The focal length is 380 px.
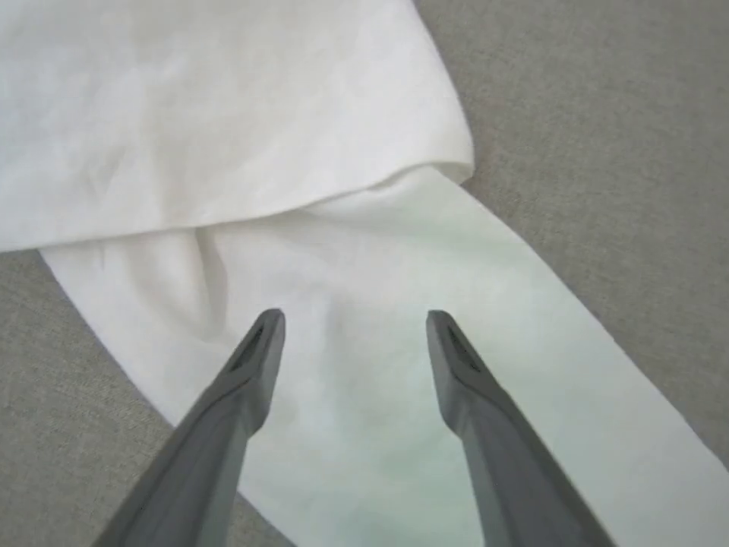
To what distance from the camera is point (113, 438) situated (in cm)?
12.3

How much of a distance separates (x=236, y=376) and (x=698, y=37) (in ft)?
0.85

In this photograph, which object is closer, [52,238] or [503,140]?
[52,238]

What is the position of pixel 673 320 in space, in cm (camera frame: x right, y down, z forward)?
(11.8, 1.8, 14.3)

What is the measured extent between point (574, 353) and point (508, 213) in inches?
2.24

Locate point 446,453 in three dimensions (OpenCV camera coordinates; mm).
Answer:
(29, 63, 132)

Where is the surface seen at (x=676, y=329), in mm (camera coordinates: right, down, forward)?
(119, 21, 143)

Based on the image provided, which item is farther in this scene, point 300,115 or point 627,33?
point 627,33

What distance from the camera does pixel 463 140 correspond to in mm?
135

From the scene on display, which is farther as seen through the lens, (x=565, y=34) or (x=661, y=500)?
(x=565, y=34)

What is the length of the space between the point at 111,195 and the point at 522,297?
0.15 metres

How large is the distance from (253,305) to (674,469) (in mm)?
163

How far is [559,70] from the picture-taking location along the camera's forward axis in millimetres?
165

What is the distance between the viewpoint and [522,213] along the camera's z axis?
146 mm

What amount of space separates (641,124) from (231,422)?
196 millimetres

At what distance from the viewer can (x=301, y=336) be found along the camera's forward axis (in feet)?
0.43

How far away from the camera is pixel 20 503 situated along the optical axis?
118 mm

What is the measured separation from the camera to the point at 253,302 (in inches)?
5.26

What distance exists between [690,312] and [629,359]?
1.35 inches

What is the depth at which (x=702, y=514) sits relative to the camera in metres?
0.13

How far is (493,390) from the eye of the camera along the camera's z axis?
0.08 metres
